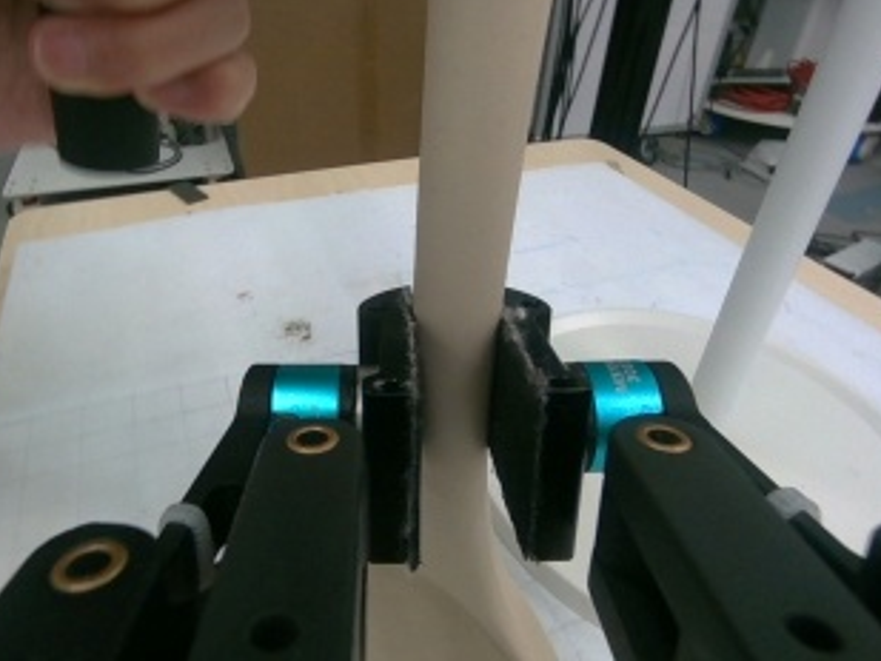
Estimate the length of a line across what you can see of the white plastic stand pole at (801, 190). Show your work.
Real size ≈ 1.9 cm
Edge pixels: (773, 177), (827, 202)
Apparent size = sqrt((827 - 773)^2 + (202 - 177)^2) = 60 px
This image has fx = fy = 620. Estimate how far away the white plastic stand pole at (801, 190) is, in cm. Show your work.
Distance = focal length * real size / apparent size = 620 * 1.9 / 60 = 19.6 cm
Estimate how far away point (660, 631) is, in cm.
6.7
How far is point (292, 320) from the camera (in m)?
0.380
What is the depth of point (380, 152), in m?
1.778
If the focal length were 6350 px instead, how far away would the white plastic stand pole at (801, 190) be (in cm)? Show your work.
Distance = focal length * real size / apparent size = 6350 * 1.9 / 60 = 201.1 cm
